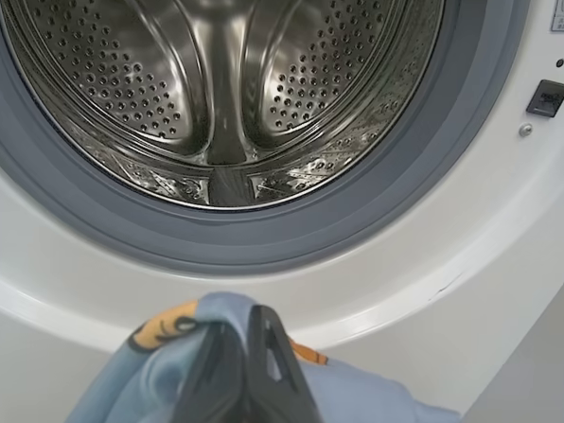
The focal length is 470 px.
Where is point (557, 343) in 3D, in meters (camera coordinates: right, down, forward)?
(0.485, 0.234, 0.831)

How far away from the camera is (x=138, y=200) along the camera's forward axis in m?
0.332

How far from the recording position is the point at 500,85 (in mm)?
293

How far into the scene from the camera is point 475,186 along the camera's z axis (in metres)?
0.332

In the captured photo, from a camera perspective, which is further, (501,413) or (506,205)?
(501,413)

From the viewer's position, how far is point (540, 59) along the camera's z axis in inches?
11.37

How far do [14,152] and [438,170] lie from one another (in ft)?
0.855

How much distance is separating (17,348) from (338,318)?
0.239 metres

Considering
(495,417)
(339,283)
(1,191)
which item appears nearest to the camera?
(1,191)

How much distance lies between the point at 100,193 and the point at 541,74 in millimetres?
284

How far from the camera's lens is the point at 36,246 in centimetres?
29.1

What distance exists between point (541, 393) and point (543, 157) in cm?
55.0

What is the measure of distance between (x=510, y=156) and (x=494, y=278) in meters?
0.097

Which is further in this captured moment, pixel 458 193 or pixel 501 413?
pixel 501 413

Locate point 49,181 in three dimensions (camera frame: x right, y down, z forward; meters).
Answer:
(-0.138, -0.017, 0.271)

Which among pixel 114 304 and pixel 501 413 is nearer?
pixel 114 304

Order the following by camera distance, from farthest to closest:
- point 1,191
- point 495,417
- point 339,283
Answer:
1. point 495,417
2. point 339,283
3. point 1,191

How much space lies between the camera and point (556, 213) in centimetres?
33.7

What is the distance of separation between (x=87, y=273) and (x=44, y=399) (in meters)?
0.125

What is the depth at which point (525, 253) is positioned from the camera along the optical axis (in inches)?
13.89

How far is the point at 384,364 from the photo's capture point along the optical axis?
0.400m

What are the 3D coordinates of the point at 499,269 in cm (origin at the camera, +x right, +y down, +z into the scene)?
(16.2, 4.5, 35.7)

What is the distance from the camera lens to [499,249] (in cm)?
34.7
